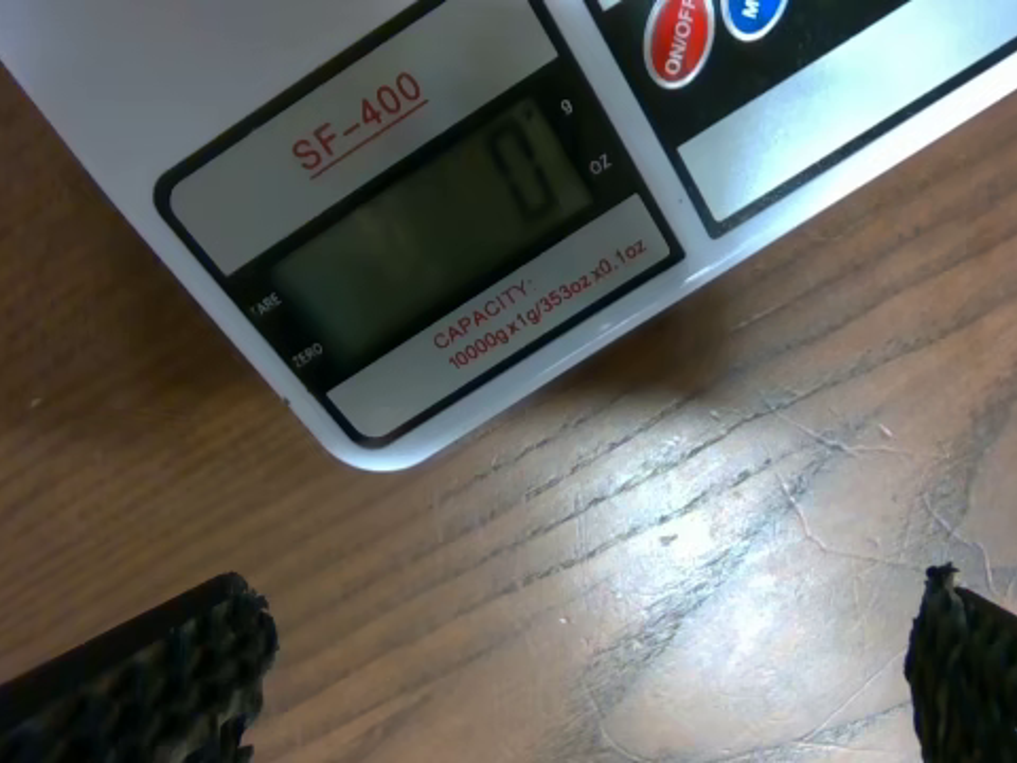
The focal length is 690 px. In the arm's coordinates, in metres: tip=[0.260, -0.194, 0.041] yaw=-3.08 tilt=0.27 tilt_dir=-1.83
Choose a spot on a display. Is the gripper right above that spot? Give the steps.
Display: at (420, 246)
Spot straight below the gripper: (571, 490)
Gap right in the image ≈ -0.027 m
Gap up in the image ≈ 0.051 m
Image right, in the arm's axes = (cos(yaw), sin(yaw)) = (cos(-3.08), sin(-3.08)) = (-0.998, -0.062)
Image up, in the arm's axes = (-sin(yaw), cos(yaw)) = (0.062, -0.998)
Move = gap right * image right + gap up * image up = -0.027 * (-0.998, -0.062) + 0.051 * (0.062, -0.998) = (0.030, -0.049) m
New position = tip + move = (0.260, -0.194) + (0.030, -0.049) = (0.290, -0.243) m
Length of the move = sqrt(0.030^2 + (-0.049)^2) = 0.057 m
Lined up (within 0.02 m)? 0.057 >= 0.02, so no
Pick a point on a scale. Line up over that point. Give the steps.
Scale: at (431, 181)
Spot straight below the gripper: (571, 490)
Gap right in the image ≈ -0.024 m
Gap up in the image ≈ 0.062 m
Image right, in the arm's axes = (cos(yaw), sin(yaw)) = (cos(-3.08), sin(-3.08)) = (-0.998, -0.062)
Image up, in the arm's axes = (-sin(yaw), cos(yaw)) = (0.062, -0.998)
Move = gap right * image right + gap up * image up = -0.024 * (-0.998, -0.062) + 0.062 * (0.062, -0.998) = (0.028, -0.060) m
New position = tip + move = (0.260, -0.194) + (0.028, -0.060) = (0.288, -0.254) m
Length of the move = sqrt(0.028^2 + (-0.060)^2) = 0.066 m
Lined up already (within 0.02 m)? 0.066 >= 0.02, so no
